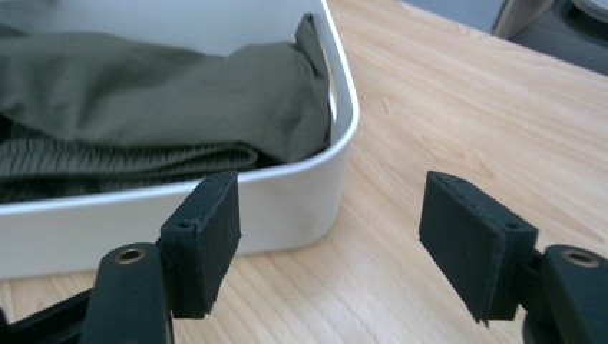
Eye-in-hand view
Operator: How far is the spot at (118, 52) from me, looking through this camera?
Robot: 213 mm
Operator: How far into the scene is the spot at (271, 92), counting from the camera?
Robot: 215 mm
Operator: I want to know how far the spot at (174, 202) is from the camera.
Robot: 131 mm
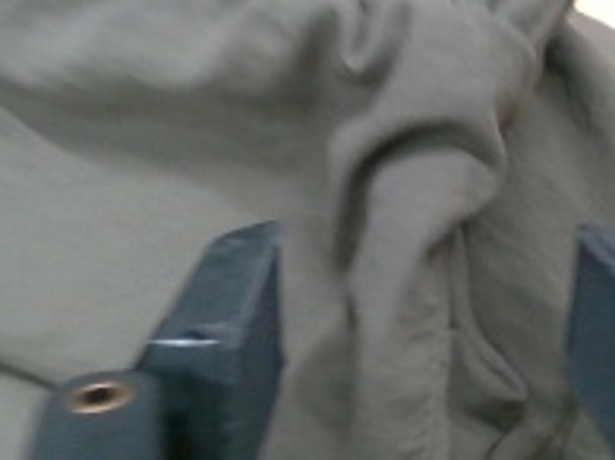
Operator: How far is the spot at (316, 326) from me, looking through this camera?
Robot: 118 mm
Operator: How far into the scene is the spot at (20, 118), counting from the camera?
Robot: 161 mm
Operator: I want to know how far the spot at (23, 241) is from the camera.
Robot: 153 mm
